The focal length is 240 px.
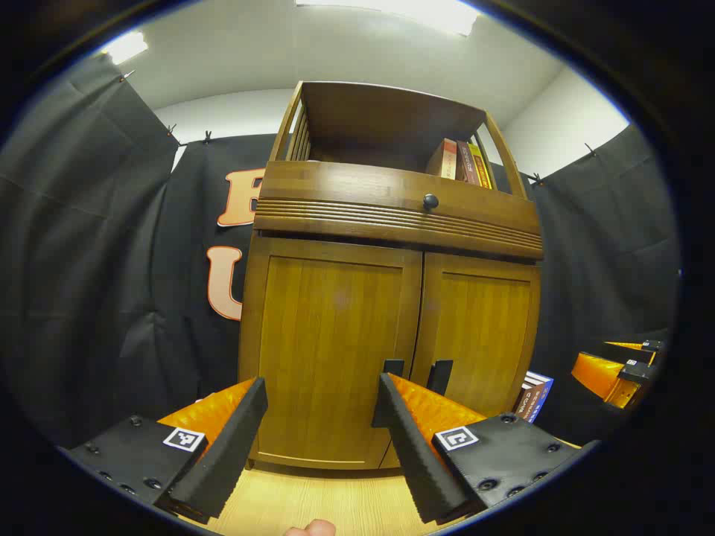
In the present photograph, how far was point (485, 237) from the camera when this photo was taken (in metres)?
0.384

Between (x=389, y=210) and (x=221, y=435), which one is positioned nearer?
(x=221, y=435)

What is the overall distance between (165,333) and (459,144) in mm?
1289

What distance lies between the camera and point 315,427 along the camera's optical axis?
0.322m

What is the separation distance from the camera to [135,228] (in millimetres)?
598

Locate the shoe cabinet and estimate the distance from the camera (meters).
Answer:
(395, 217), 0.371 meters

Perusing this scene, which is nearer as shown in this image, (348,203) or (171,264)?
(348,203)

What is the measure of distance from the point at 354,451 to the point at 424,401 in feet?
1.244

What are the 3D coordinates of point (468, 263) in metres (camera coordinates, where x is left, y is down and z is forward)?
(-0.200, -0.010, 0.394)

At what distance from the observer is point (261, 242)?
1.143 ft

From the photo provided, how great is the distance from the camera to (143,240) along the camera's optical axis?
0.633 m

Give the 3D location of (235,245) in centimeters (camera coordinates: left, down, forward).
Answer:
(48.2, -10.6, 85.8)

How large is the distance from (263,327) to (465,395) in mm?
392

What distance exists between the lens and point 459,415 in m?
0.089

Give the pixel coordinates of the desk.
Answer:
[307, 502]

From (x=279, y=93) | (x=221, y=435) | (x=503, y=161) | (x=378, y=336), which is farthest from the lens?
(x=279, y=93)

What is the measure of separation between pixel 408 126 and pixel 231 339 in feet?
3.749

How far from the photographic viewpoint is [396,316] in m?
0.362

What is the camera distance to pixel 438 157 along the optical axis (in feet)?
2.080
